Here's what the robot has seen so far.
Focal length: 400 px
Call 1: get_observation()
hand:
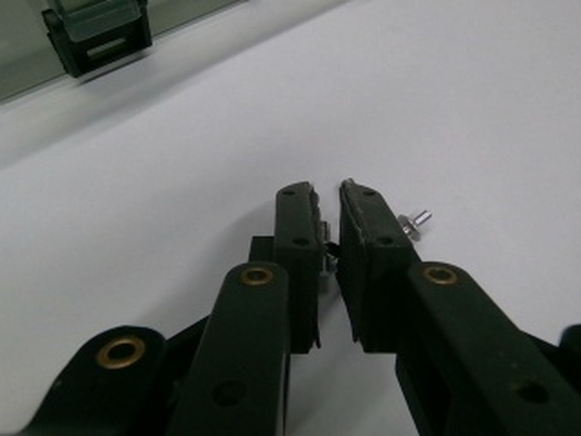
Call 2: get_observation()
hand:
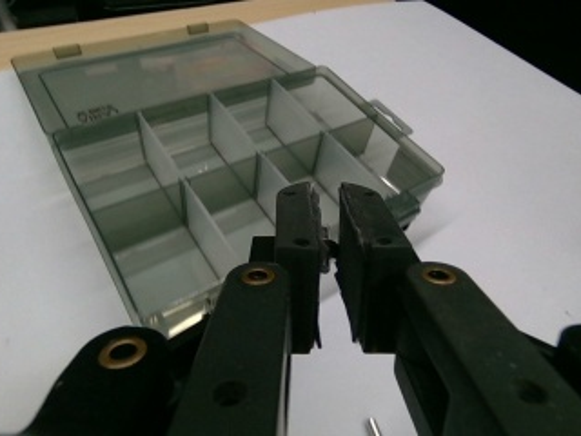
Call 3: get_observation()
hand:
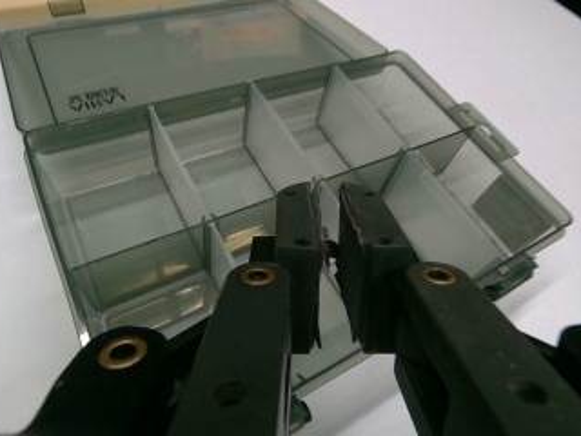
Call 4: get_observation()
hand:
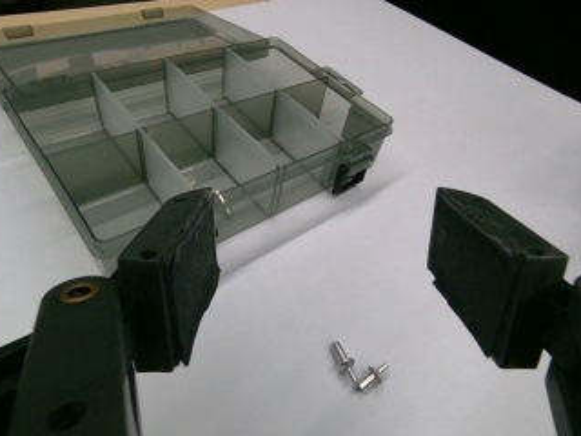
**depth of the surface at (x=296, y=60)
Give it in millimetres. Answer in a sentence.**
It's roughly 306 millimeters from the lens.

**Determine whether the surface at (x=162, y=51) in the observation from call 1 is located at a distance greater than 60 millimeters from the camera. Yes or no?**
Yes

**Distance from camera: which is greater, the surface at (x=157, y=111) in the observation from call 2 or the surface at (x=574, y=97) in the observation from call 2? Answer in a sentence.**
The surface at (x=574, y=97) in the observation from call 2 is deeper.

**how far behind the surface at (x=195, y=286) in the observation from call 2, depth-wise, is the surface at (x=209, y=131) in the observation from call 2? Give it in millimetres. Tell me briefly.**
About 65 millimeters.

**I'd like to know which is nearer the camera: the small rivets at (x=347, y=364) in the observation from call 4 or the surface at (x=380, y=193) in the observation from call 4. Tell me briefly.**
The small rivets at (x=347, y=364) in the observation from call 4.

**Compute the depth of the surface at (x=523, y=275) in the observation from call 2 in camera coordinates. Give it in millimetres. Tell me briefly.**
Around 255 millimeters.

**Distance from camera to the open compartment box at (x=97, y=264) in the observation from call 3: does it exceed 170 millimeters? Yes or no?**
No

